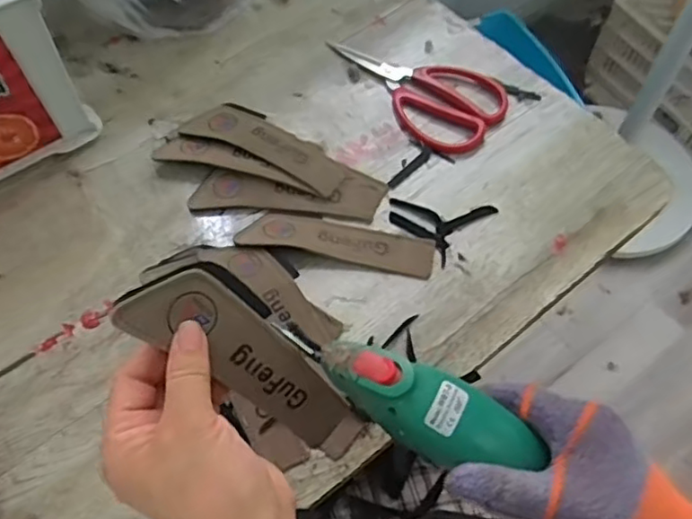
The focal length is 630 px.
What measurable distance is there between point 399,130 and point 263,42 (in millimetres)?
181

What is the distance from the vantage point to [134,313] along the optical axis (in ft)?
1.007

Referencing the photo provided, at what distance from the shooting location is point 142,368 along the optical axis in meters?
0.316

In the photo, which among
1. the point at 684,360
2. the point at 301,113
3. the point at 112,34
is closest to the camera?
the point at 301,113

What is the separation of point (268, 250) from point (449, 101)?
235 millimetres

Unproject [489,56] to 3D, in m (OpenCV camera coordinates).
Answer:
(0.145, -0.205, 0.634)

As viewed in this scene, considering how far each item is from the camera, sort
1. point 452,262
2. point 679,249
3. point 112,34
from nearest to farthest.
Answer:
1. point 452,262
2. point 112,34
3. point 679,249

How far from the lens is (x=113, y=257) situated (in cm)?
51.8

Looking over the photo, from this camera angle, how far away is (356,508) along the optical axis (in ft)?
1.456

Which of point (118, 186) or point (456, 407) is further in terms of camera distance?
point (118, 186)

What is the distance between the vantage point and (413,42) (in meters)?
0.651

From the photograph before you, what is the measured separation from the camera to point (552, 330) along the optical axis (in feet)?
3.528

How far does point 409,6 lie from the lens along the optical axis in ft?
2.240

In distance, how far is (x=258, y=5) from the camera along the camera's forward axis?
2.254 ft

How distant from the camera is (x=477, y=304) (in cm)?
49.3

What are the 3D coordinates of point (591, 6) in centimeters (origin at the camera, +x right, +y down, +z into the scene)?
(60.5, -62.2, 155.1)

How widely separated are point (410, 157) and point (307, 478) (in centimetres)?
29.3

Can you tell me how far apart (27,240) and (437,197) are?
13.68 inches

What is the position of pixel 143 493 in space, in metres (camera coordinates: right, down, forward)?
(-0.089, 0.103, 0.277)

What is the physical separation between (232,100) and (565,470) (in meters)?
0.450

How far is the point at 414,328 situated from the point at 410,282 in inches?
1.57

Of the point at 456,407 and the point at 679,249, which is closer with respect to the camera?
the point at 456,407
